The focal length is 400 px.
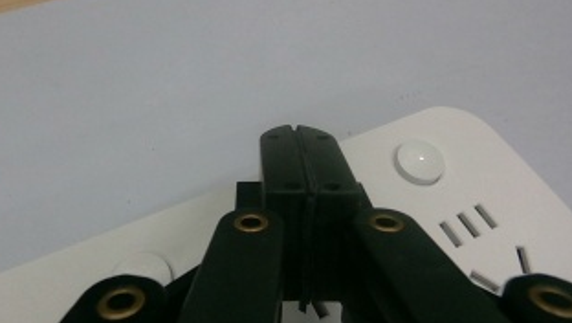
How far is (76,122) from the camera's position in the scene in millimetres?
157

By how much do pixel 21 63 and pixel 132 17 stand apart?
0.055 meters

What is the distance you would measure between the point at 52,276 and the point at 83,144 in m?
0.073

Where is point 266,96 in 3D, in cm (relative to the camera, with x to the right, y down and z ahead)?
(-0.9, -2.8, 17.4)

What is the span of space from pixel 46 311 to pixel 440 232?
0.101 meters

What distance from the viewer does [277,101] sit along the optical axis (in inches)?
6.83

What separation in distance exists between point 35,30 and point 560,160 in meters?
0.240

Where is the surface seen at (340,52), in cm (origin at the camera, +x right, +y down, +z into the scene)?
(2.6, -5.2, 19.4)

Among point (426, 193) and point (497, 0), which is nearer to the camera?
point (426, 193)

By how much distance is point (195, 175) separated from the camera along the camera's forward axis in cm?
14.9

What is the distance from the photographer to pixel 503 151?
0.127m

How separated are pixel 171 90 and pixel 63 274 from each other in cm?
9.8

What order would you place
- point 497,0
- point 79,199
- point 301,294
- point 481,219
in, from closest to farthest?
1. point 301,294
2. point 481,219
3. point 79,199
4. point 497,0

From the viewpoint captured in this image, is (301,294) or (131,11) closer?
(301,294)

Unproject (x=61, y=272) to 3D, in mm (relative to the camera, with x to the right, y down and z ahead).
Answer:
(-54, 27, 92)

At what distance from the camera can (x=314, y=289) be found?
0.084m

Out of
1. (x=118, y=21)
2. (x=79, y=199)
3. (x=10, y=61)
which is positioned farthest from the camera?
(x=118, y=21)

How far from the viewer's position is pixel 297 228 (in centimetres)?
8.3

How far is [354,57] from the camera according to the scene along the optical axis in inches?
7.60

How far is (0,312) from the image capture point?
8.5 centimetres

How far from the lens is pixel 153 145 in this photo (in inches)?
6.07

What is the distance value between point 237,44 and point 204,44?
1.6 centimetres
